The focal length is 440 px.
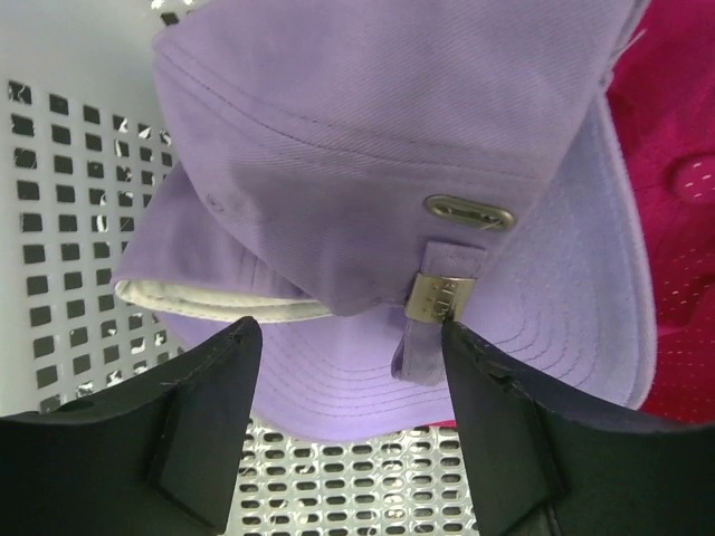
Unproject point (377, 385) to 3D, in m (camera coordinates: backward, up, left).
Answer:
(-0.203, -0.053, -0.008)

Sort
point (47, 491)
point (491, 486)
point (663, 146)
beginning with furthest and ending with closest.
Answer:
point (663, 146) → point (491, 486) → point (47, 491)

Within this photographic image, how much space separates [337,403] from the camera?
0.20 m

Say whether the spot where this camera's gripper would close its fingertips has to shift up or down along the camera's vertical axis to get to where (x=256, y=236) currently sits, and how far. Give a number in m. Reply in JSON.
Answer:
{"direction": "up", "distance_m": 0.030}

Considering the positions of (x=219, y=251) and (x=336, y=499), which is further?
(x=336, y=499)

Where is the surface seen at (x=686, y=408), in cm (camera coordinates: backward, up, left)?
(-15.6, -4.9, -11.9)

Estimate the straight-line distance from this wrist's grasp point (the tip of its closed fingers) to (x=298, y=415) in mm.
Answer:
74

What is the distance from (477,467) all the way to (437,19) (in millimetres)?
101

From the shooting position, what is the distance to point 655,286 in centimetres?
14.8

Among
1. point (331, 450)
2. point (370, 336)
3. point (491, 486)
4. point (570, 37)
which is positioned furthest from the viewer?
point (331, 450)

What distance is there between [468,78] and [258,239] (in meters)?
0.08

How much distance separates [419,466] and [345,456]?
0.134 ft

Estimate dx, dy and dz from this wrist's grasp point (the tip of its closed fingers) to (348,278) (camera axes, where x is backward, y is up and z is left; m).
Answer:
(0.018, 0.017, 0.001)

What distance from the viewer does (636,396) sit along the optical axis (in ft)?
0.40

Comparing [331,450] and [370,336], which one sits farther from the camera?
[331,450]

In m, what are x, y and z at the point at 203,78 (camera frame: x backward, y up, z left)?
(-0.123, 0.055, 0.044)

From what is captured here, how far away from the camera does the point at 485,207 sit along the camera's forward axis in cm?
10.1

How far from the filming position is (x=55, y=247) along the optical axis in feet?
0.48

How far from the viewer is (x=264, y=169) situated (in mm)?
113

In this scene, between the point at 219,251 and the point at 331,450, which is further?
the point at 331,450

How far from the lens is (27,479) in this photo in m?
0.05

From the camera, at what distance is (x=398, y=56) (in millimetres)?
84

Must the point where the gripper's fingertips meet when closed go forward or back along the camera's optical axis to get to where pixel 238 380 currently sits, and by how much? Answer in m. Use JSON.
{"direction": "back", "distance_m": 0.033}

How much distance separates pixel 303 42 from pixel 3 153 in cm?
10.5

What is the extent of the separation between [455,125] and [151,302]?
0.14 metres

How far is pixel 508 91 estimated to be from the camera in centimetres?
8.1

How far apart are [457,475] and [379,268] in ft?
0.54
